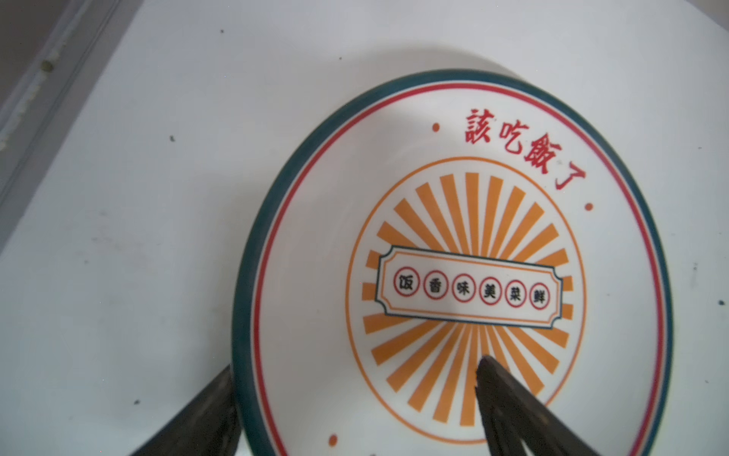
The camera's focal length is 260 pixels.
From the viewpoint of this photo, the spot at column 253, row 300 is 9 cm away.
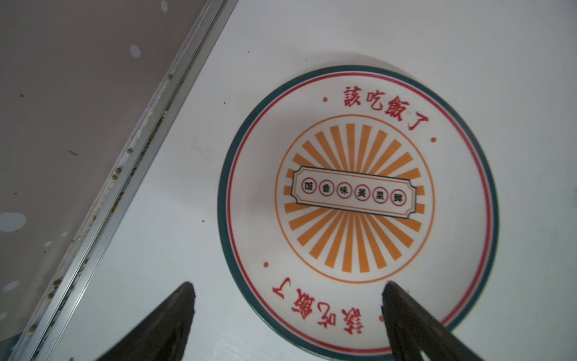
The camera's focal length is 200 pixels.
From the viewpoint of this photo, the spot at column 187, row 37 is 22 cm away.
